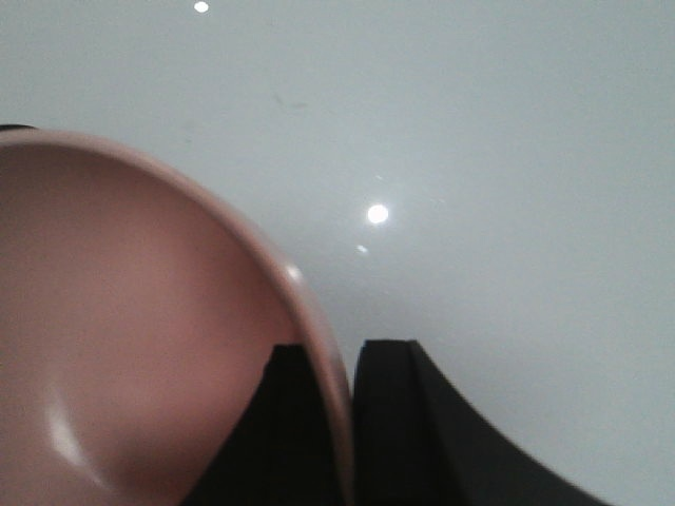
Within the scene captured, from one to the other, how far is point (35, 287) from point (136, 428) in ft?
0.176

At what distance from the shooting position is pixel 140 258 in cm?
16.0

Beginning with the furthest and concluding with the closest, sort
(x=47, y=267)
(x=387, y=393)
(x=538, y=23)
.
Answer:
1. (x=538, y=23)
2. (x=47, y=267)
3. (x=387, y=393)

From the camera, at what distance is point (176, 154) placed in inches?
16.12

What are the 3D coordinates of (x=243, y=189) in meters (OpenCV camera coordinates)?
(-0.066, -0.038, 0.376)

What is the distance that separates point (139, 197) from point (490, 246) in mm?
220

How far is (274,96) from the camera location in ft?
1.364

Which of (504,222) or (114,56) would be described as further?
(114,56)

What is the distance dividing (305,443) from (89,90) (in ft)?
1.559

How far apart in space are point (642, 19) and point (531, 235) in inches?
7.46

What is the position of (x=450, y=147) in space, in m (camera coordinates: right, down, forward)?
(0.079, -0.064, 0.352)

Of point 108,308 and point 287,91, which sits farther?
point 287,91

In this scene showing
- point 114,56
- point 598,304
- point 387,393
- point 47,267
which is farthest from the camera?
point 114,56

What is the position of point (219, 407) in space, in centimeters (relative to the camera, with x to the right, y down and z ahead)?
(-3.6, 5.2, 16.2)

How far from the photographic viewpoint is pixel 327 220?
1.130 ft

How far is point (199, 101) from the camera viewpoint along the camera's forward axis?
0.433 meters

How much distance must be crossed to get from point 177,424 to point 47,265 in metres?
0.063

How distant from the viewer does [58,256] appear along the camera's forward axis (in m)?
0.159

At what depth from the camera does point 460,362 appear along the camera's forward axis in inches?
11.20

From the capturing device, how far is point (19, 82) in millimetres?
506

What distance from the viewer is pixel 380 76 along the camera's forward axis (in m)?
0.399

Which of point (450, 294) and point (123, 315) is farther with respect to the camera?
point (450, 294)

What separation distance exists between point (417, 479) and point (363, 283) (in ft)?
0.767
